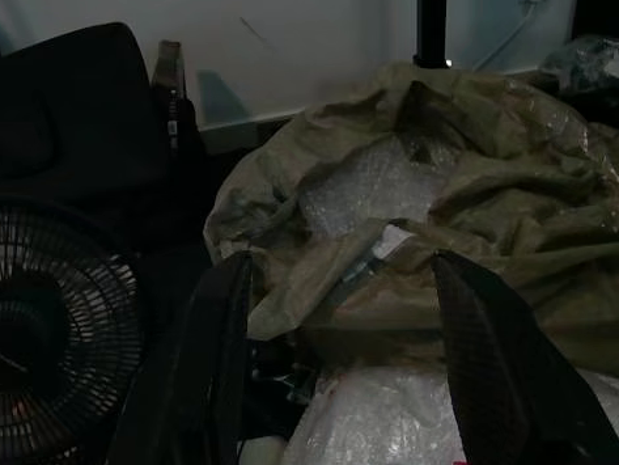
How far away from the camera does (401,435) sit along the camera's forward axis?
0.67 metres

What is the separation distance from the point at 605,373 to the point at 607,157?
0.918ft

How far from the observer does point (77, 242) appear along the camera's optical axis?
1.930 feet

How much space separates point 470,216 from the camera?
67.0 centimetres

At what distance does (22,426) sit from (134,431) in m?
0.64

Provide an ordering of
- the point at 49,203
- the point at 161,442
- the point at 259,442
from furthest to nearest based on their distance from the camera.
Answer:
the point at 259,442
the point at 49,203
the point at 161,442

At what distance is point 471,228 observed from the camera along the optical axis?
650 mm

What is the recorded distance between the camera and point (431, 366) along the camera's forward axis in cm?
71.9

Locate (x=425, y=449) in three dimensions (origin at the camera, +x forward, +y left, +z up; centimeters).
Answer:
(64.8, -13.5, -25.2)

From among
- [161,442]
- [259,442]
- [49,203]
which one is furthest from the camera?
[259,442]

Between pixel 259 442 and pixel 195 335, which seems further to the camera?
pixel 259 442

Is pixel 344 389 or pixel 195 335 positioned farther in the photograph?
pixel 344 389

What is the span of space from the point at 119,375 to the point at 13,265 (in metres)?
0.17

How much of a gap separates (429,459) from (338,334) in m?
0.19

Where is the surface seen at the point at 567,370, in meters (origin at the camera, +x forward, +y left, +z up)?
(0.078, -0.036, -0.019)

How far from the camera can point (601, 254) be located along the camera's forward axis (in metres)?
0.62

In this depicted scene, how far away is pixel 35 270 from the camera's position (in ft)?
1.93

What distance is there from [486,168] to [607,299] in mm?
205

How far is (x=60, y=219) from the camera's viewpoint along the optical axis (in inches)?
22.55

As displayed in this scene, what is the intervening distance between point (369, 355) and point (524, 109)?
43.3 cm

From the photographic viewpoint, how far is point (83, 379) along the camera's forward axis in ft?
2.02

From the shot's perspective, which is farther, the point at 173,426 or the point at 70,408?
the point at 70,408

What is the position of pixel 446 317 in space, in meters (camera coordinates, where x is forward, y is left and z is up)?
(0.107, -0.027, -0.017)
